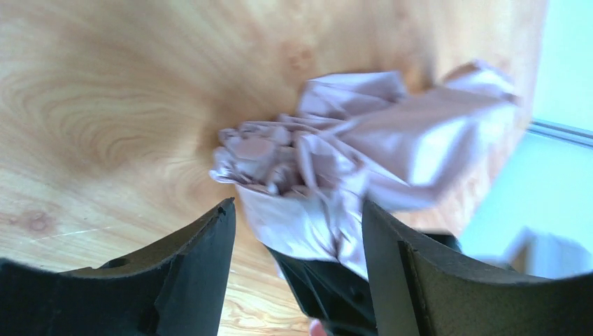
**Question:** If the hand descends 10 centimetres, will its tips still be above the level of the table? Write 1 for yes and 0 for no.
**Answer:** 0

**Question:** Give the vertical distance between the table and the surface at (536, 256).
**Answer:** roughly 16.0 centimetres

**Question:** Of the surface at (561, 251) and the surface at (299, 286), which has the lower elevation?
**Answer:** the surface at (299, 286)

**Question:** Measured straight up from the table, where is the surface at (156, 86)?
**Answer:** roughly 0.0 centimetres

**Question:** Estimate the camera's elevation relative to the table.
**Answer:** roughly 16.4 centimetres

